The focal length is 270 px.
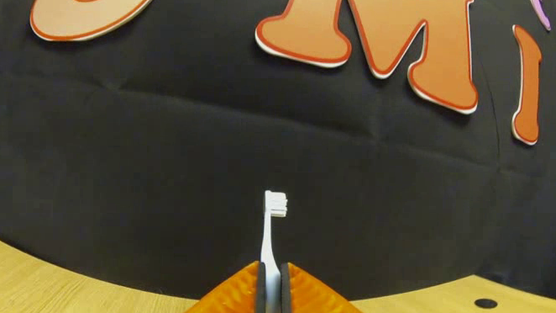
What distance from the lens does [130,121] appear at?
0.286m

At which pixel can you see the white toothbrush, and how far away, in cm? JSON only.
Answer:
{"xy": [271, 276], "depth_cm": 12.5}

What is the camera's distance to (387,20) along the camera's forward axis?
318 millimetres

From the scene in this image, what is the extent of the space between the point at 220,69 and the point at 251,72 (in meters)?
0.037

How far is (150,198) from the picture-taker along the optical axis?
0.994 ft

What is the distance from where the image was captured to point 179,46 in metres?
0.283

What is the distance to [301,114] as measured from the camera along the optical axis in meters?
0.321

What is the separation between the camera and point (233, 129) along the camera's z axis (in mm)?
309

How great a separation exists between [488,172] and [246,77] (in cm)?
48.0

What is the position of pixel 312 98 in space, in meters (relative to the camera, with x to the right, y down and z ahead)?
(0.043, -0.081, 0.320)

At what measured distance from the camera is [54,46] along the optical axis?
0.249 meters

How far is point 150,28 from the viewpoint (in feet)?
0.895

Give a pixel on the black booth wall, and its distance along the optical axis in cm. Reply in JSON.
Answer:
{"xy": [133, 156], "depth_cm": 29.2}

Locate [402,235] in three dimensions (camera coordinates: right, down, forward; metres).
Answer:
(0.203, 0.147, 0.389)

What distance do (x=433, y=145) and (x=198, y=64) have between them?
0.364 meters

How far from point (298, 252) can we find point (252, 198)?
0.114m

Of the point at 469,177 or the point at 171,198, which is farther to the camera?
the point at 469,177

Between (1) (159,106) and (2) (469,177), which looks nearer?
(1) (159,106)
